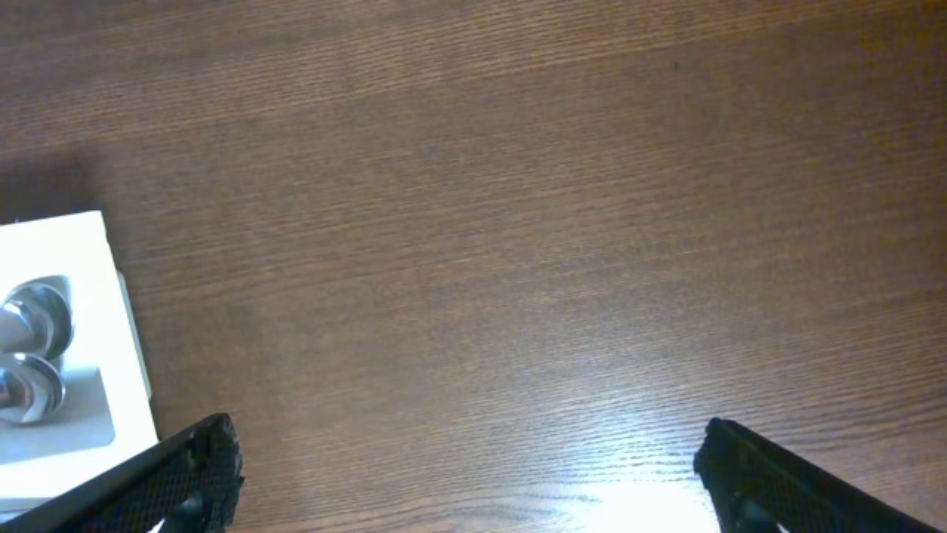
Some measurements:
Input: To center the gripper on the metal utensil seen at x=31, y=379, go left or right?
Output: left
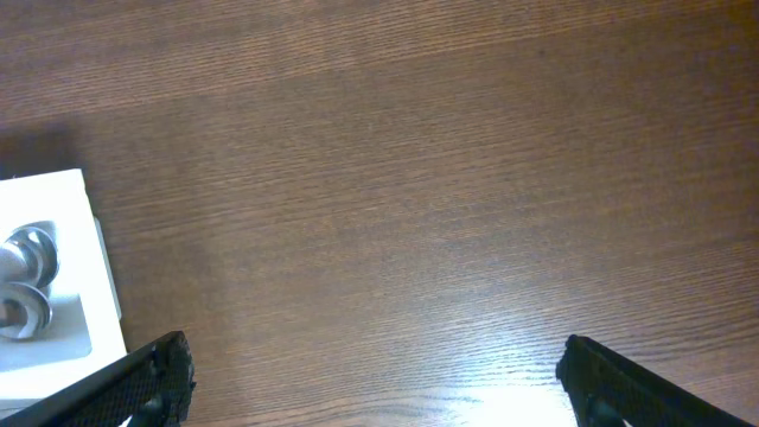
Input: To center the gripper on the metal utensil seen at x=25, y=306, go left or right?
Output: left
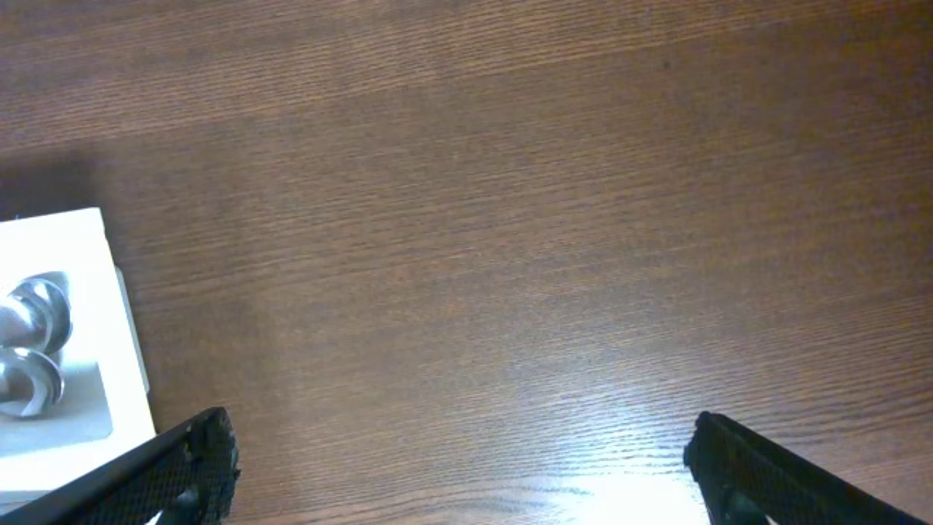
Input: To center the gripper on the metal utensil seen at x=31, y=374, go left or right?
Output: left
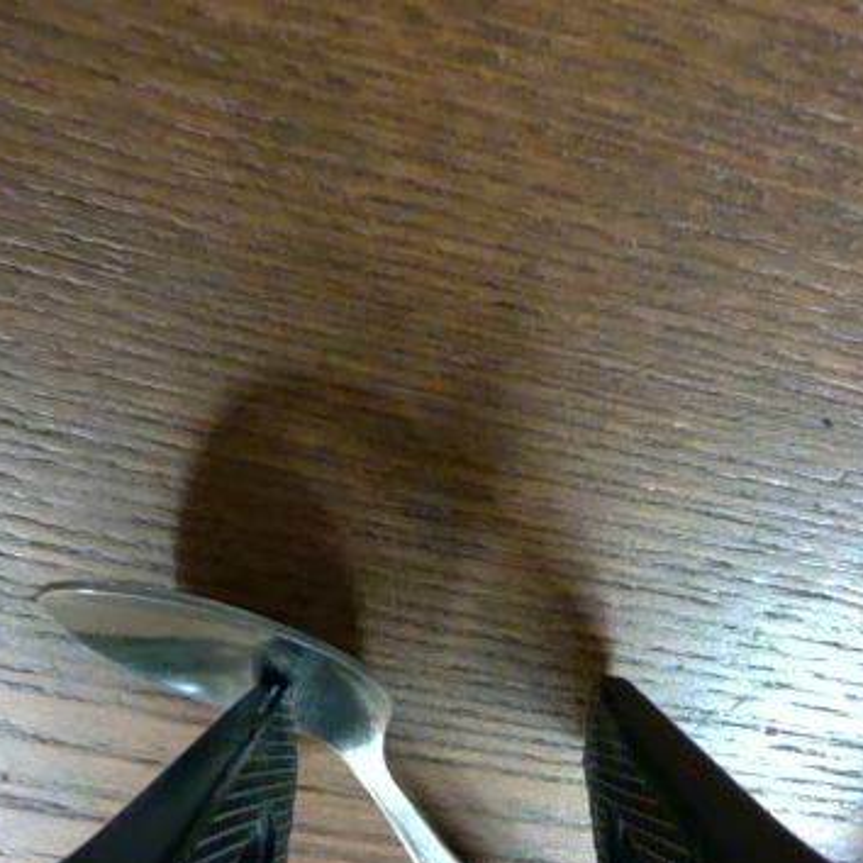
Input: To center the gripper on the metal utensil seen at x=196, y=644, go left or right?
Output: left
